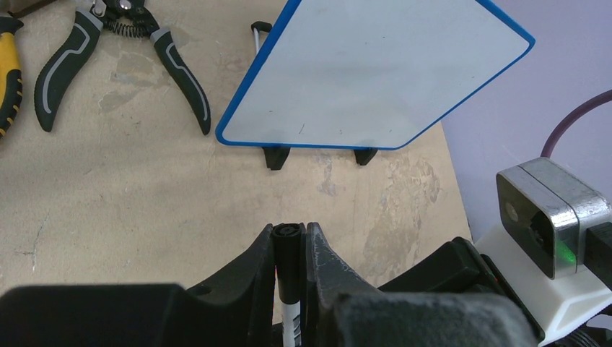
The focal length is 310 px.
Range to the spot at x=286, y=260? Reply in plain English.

Roughly 5.1 in.

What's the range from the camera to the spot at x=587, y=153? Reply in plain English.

20.0 in, roughly.

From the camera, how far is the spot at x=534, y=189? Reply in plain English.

I'd estimate 5.2 in.

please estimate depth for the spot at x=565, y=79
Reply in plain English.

The camera is 20.1 in from the spot at x=565, y=79.

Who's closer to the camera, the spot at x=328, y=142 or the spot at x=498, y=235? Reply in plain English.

Going with the spot at x=498, y=235.

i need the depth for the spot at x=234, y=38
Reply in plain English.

That's 13.5 in.

